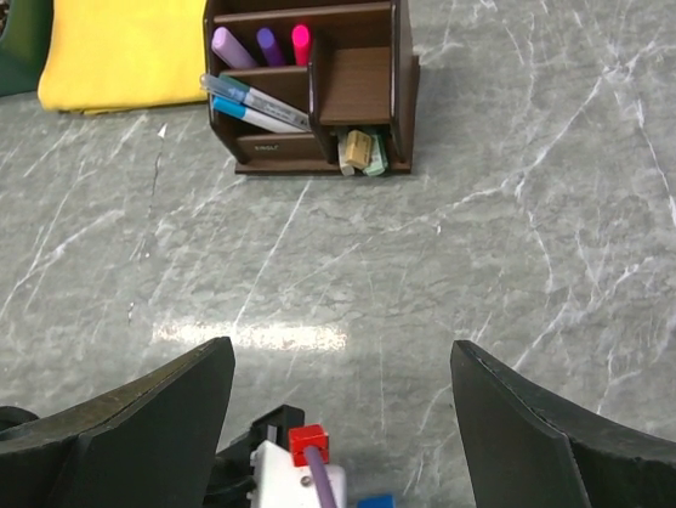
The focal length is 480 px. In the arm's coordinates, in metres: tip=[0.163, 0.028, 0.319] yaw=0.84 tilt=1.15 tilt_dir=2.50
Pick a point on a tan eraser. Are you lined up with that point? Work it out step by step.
Tan eraser: at (359, 142)
Where the gripper would land if lowered vertically: (423, 395)
Gap right in the image ~ -0.050 m
Gap up in the image ~ 0.245 m
Image right, in the arm's axes = (cos(yaw), sin(yaw)) = (cos(0.84), sin(0.84)) = (0.667, 0.745)
Image up, in the arm's axes = (-sin(yaw), cos(yaw)) = (-0.745, 0.667)
Move = gap right * image right + gap up * image up = -0.050 * (0.667, 0.745) + 0.245 * (-0.745, 0.667) = (-0.216, 0.126) m
New position = tip + move = (0.163, 0.028) + (-0.216, 0.126) = (-0.053, 0.154) m
Length of the move = sqrt((-0.216)**2 + 0.126**2) = 0.250 m
Lined up (within 0.02 m)? 0.250 >= 0.02, so no
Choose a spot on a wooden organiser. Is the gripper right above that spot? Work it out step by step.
Wooden organiser: at (359, 79)
Where the gripper would land if lowered vertically: (423, 395)
Gap right in the image ~ -0.042 m
Gap up in the image ~ 0.288 m
Image right, in the arm's axes = (cos(yaw), sin(yaw)) = (cos(0.84), sin(0.84)) = (0.667, 0.745)
Image up, in the arm's axes = (-sin(yaw), cos(yaw)) = (-0.745, 0.667)
Move = gap right * image right + gap up * image up = -0.042 * (0.667, 0.745) + 0.288 * (-0.745, 0.667) = (-0.243, 0.161) m
New position = tip + move = (0.163, 0.028) + (-0.243, 0.161) = (-0.080, 0.189) m
Length of the move = sqrt((-0.243)**2 + 0.161**2) = 0.291 m
Lined up (within 0.02 m)? 0.291 >= 0.02, so no
